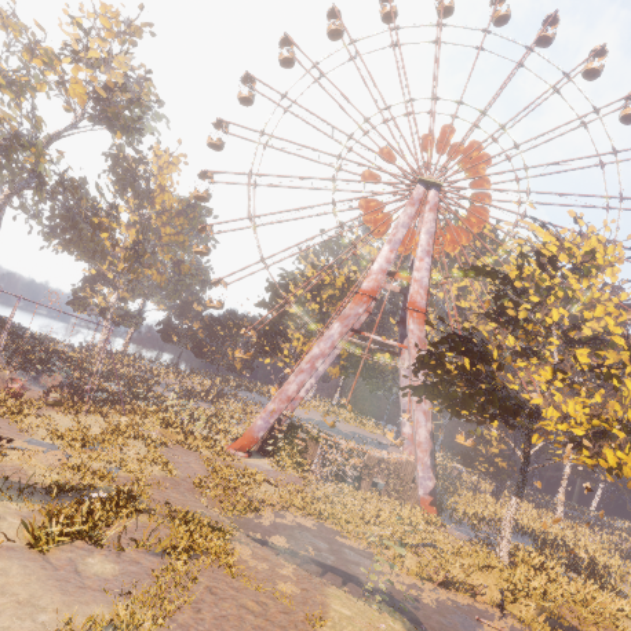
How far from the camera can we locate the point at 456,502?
42.5 metres

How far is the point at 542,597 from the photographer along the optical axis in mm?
20674

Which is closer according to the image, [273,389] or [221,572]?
[221,572]

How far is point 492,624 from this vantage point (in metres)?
17.3

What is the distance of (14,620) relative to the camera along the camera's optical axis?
821 cm

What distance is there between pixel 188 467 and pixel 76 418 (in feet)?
26.4

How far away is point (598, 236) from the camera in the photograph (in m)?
22.2

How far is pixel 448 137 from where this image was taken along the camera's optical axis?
42131 millimetres

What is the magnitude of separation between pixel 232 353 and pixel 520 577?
1683 inches

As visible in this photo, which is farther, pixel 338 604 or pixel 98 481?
pixel 98 481

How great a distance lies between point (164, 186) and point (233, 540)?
5573 cm

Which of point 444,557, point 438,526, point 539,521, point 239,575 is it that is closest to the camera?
point 239,575

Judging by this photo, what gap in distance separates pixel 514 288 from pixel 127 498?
2226 cm

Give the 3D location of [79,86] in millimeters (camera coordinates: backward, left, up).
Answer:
(-40249, 21110, 20299)

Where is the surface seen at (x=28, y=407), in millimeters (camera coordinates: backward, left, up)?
(-26086, 17386, -5609)

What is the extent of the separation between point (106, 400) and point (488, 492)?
173ft

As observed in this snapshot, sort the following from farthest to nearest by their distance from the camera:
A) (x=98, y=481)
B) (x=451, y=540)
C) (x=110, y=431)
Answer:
(x=451, y=540), (x=110, y=431), (x=98, y=481)

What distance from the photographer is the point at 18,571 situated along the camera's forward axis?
9703 millimetres

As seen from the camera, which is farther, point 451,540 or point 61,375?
point 61,375

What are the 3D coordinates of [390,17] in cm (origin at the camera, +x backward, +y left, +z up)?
(-4620, -748, 2971)

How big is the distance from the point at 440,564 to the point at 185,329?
52.4 metres

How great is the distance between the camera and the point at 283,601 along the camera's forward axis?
1232 cm

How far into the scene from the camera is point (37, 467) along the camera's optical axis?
53.4ft
